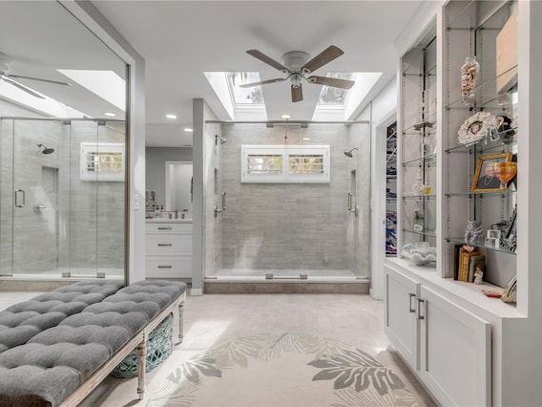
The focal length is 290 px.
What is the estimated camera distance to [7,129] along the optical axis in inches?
62.2

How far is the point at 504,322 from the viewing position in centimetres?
116

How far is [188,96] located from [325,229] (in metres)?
2.64

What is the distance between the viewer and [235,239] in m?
4.48

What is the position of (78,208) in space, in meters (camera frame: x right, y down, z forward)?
(-1.36, 0.04, 2.14)

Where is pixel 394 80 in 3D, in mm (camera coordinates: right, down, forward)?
(1329, -1316, 3111)

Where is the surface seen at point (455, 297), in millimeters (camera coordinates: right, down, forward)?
(947, 481, 1474)

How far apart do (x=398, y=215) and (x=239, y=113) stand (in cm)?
324

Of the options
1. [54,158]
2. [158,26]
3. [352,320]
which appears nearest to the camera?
[54,158]

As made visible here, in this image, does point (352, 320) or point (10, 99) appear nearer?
point (10, 99)

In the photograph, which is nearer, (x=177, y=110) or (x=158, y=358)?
(x=158, y=358)

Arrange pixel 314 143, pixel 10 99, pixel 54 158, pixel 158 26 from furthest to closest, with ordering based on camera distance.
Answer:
pixel 314 143 > pixel 158 26 > pixel 54 158 > pixel 10 99

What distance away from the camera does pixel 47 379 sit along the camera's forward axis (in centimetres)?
114

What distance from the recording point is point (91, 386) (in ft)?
4.31

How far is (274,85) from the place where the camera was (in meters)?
3.38

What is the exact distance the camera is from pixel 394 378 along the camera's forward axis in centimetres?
198

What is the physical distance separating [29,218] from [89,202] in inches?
21.1

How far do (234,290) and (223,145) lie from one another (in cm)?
207

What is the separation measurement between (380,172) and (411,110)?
4.47 feet

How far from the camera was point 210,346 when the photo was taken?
248cm

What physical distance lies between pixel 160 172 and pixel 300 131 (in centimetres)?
308

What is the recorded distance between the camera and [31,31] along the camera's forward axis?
176 cm

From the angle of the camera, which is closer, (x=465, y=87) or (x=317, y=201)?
(x=465, y=87)
